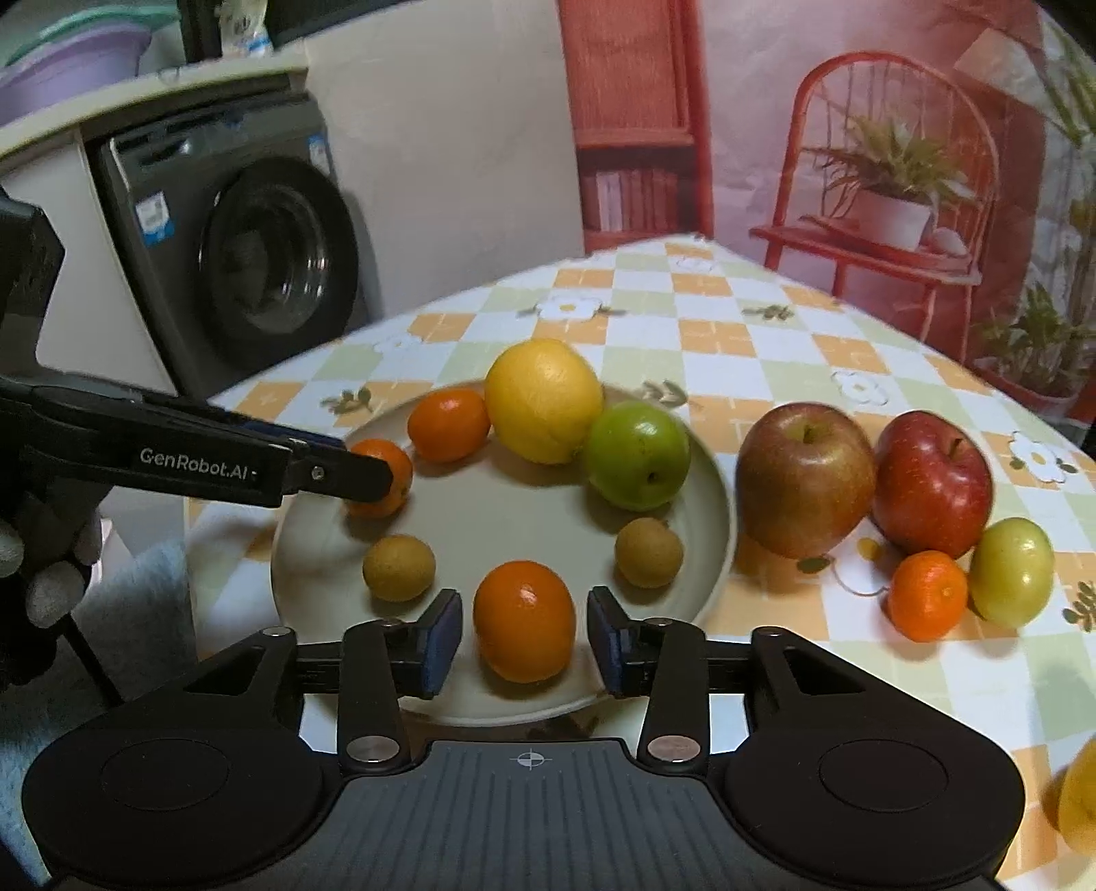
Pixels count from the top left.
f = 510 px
the green apple breadth - 45 mm
the orange - width - 29 mm
closest to lens, the checked tablecloth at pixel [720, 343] or the green apple - the green apple
the small mandarin distance from viewpoint - 147 mm
